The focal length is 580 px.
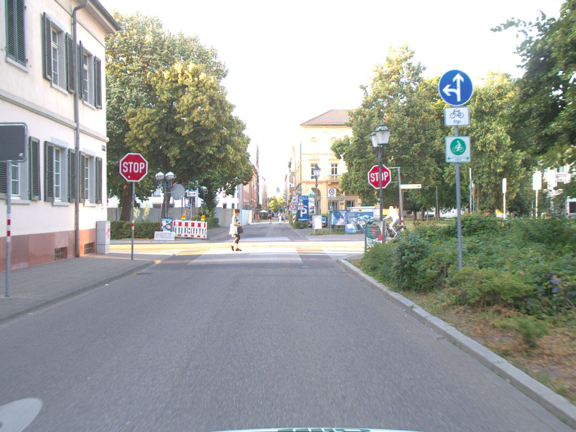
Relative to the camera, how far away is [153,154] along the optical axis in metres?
44.2

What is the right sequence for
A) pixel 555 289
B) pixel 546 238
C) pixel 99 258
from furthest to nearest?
pixel 99 258 → pixel 546 238 → pixel 555 289

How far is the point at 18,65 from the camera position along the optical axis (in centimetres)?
1484

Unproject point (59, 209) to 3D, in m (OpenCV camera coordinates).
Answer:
(-6.90, -0.19, 17.66)

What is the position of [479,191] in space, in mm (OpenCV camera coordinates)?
(13134, -1602, 39795)

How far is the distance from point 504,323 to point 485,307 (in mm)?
1841

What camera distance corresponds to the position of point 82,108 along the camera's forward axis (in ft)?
64.8

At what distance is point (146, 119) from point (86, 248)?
1610cm

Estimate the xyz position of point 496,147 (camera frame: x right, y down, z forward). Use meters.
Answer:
(13.85, -4.37, 38.45)

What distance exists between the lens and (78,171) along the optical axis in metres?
19.0

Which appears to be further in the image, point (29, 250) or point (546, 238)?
point (29, 250)

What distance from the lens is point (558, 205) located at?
10.9m

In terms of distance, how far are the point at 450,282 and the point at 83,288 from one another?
7.50m

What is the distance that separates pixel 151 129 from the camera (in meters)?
35.5

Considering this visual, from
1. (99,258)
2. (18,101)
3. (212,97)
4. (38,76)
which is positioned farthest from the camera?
(212,97)

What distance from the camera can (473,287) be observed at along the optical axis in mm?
7861

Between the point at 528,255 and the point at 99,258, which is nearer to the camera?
the point at 528,255

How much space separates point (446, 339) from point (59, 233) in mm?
13804

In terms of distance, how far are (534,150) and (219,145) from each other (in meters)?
26.2

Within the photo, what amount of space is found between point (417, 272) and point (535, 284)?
3511mm

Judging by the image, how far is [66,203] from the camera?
18109 millimetres

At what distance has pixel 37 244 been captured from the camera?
628 inches

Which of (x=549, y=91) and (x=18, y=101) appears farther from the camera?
(x=18, y=101)
